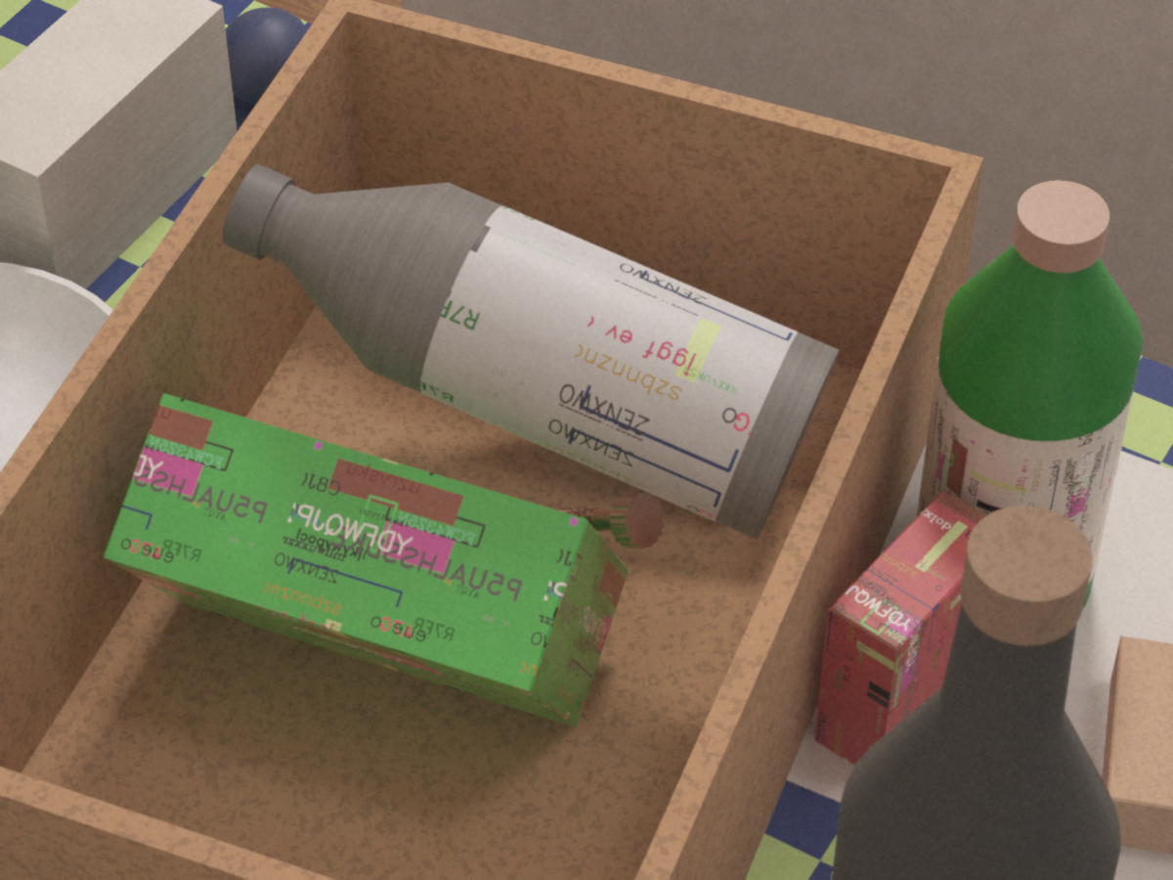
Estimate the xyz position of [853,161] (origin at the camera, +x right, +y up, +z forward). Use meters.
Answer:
(0.099, 0.103, 1.072)

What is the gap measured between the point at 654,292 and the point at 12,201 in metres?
0.311

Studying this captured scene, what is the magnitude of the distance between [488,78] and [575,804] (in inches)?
11.27

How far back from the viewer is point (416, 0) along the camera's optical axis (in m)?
1.701

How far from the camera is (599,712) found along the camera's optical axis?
1.036 metres

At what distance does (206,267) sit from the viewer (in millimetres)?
1051

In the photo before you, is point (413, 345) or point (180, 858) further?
point (413, 345)

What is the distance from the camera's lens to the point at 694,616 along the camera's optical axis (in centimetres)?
106.5

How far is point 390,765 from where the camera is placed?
1020 mm

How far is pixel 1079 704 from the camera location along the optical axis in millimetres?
1042

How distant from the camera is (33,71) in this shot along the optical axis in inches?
45.64

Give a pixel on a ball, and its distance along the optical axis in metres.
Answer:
[260, 49], 1.225 metres

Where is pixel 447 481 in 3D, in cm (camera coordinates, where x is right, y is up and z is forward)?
(-4.7, -1.4, 97.2)

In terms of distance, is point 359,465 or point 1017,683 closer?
point 1017,683

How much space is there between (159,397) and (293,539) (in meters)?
0.099

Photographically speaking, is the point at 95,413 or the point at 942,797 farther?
the point at 95,413

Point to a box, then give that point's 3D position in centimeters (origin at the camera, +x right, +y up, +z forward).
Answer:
[893, 631], at (10.3, -6.4, 96.8)

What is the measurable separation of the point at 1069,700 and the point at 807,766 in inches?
3.94

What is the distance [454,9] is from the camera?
1.689m
